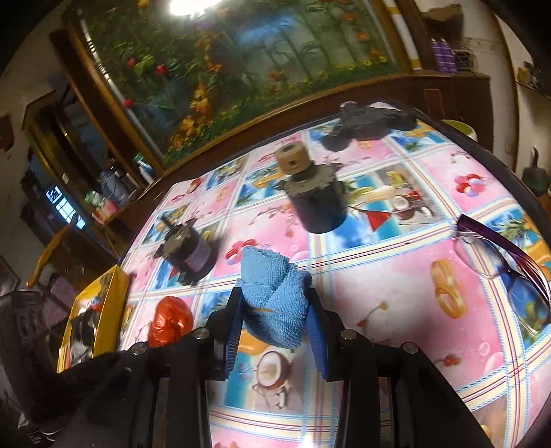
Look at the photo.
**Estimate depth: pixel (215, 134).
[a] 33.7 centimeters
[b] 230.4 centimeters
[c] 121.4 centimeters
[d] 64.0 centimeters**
c

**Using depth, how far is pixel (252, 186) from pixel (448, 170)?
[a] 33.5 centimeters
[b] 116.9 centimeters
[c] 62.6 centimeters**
a

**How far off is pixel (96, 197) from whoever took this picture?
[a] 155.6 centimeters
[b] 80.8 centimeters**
a

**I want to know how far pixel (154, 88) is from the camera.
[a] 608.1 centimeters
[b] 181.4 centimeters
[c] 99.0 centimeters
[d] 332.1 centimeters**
c

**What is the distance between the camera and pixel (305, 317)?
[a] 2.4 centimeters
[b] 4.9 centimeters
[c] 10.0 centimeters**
c

